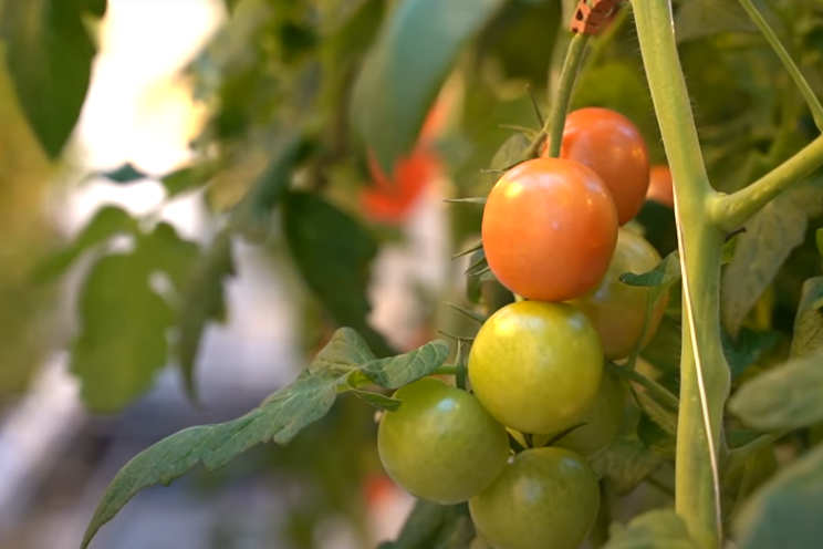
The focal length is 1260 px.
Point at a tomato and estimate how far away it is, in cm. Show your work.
Location: (549, 229)
Edge pixels: (545, 300), (553, 158)
Size in pixels = sqrt((553 - 545)^2 + (300 - 158)^2) = 142 px
True size ≈ 4.0 cm
Distance from the camera = focal length * true size / size in pixels = 1260 * 4.0 / 142 = 35.5 cm
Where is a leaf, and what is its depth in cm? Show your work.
Location: (202, 302)
Edge pixels: (189, 395), (222, 231)
Size in pixels = sqrt((222 - 189)^2 + (395 - 231)^2) = 167 px
True size ≈ 7.7 cm
Distance from the camera = focal length * true size / size in pixels = 1260 * 7.7 / 167 = 58.1 cm
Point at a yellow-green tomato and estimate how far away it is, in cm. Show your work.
Location: (535, 365)
Edge pixels: (488, 410), (587, 319)
Size in pixels = sqrt((587 - 488)^2 + (410 - 319)^2) = 134 px
True size ≈ 3.8 cm
Distance from the camera = focal length * true size / size in pixels = 1260 * 3.8 / 134 = 35.7 cm
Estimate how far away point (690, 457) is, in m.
0.336
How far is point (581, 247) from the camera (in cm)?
35.6
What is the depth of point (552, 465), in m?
0.369
